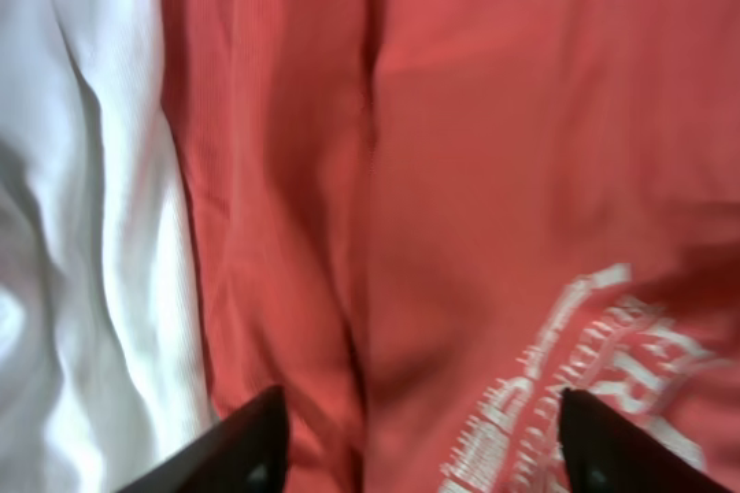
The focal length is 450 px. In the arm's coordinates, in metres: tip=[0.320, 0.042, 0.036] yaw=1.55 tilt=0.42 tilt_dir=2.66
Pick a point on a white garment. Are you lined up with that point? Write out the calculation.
White garment: pixel (82, 274)
Going straight down, the gripper lands at: (406, 346)
Error right in the picture ~ -0.091 m
Error up in the picture ~ 0.024 m
Picture right, in the arm's axes = (cos(yaw), sin(yaw)) = (cos(1.55), sin(1.55)) = (0.021, 1.000)
Picture up, in the arm's axes = (-sin(yaw), cos(yaw)) = (-1.000, 0.021)
Move = error right * picture right + error up * picture up = -0.091 * (0.021, 1.000) + 0.024 * (-1.000, 0.021) = (-0.026, -0.090) m
New position = tip + move = (0.320, 0.042) + (-0.026, -0.090) = (0.294, -0.048) m
Length of the move = sqrt((-0.026)**2 + (-0.090)**2) = 0.094 m
Lined up (within 0.02 m)? 0.094 >= 0.02, so no
